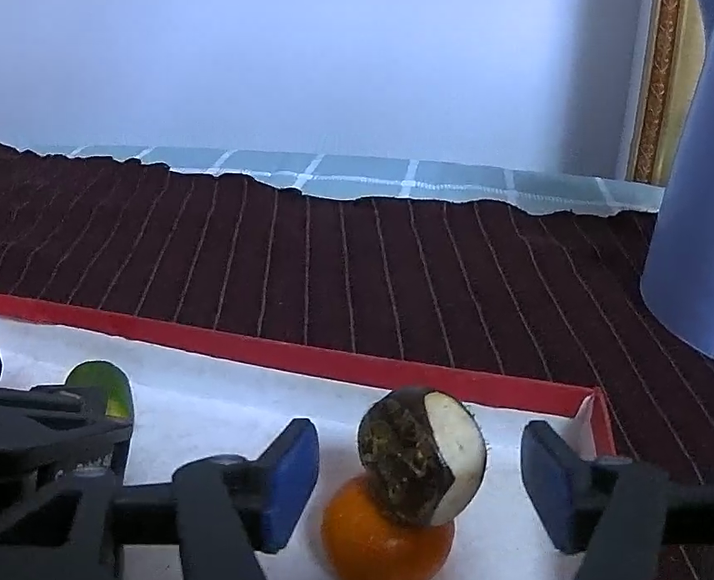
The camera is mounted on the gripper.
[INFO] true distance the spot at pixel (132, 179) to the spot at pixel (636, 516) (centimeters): 50.6
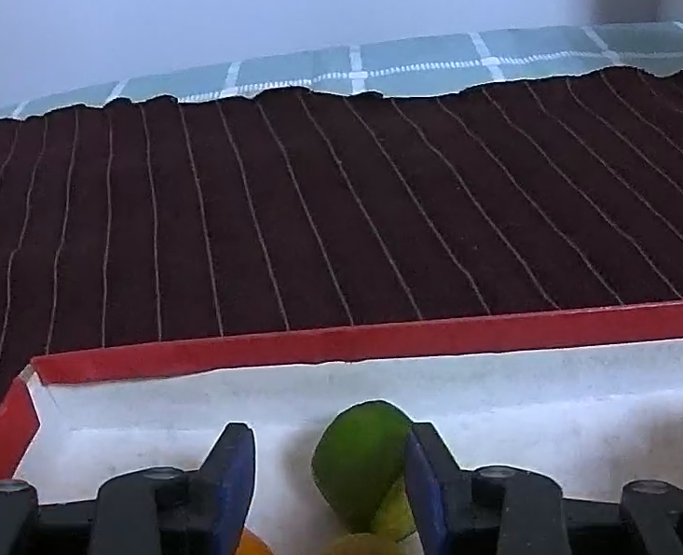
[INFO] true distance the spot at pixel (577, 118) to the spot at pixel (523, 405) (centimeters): 21.1
